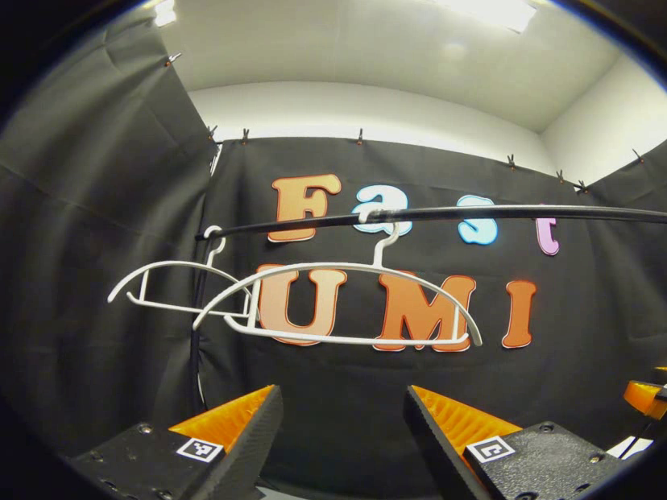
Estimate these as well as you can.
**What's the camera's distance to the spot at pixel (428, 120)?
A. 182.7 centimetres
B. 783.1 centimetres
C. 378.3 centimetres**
A. 182.7 centimetres

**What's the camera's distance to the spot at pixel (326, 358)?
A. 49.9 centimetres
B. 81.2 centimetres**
B. 81.2 centimetres

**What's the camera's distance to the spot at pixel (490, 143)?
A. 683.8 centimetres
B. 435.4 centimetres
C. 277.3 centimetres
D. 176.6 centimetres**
D. 176.6 centimetres

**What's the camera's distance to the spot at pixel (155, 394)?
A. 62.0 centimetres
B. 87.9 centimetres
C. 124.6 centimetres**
A. 62.0 centimetres

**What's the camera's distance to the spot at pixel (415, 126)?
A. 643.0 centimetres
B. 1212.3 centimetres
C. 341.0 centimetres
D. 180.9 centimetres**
D. 180.9 centimetres

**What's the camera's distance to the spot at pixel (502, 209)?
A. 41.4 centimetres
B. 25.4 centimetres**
B. 25.4 centimetres

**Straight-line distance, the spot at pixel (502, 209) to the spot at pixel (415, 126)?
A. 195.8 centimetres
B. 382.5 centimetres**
A. 195.8 centimetres

